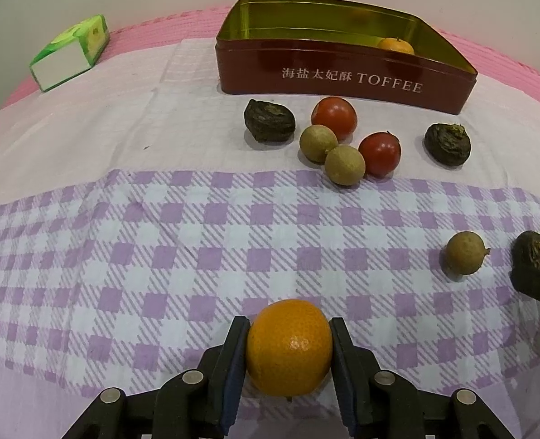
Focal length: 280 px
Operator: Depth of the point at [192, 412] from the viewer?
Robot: The camera depth at the point at [192, 412] is 6.2 cm.
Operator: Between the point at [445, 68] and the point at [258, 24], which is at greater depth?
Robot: Of the point at [445, 68] and the point at [258, 24], the camera is farther from the point at [258, 24].
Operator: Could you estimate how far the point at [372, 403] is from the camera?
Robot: The distance between the lens and the point at [372, 403] is 6.3 cm.
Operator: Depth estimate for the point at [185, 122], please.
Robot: The image puts the point at [185, 122] at a depth of 20.0 cm.
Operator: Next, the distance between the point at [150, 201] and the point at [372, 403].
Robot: The distance of the point at [150, 201] from the point at [372, 403] is about 15.0 cm.
